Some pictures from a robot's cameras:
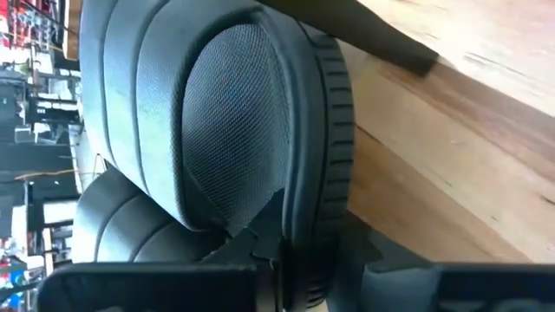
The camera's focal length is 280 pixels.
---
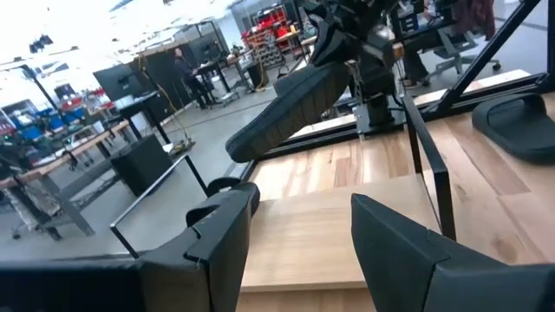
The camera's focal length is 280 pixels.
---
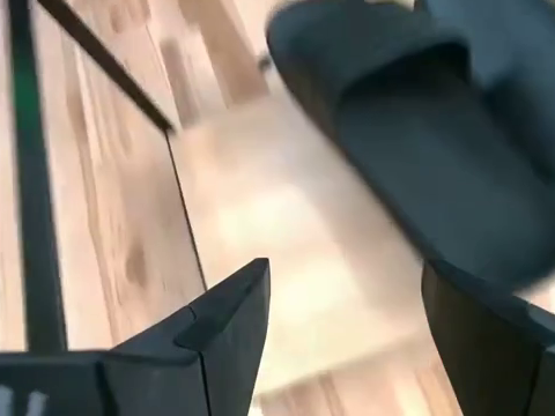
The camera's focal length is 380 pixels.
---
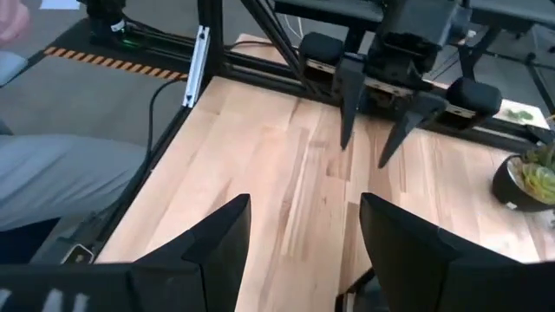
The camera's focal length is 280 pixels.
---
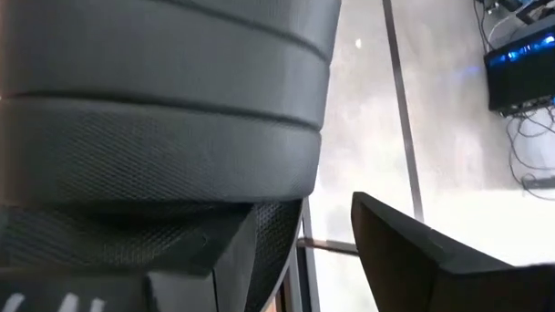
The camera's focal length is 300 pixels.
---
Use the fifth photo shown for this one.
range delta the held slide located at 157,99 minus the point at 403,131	-155.4 cm
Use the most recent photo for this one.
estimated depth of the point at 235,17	9.8 cm
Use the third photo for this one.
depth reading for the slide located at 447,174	21.1 cm
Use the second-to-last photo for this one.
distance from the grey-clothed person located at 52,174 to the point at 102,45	29.1 cm
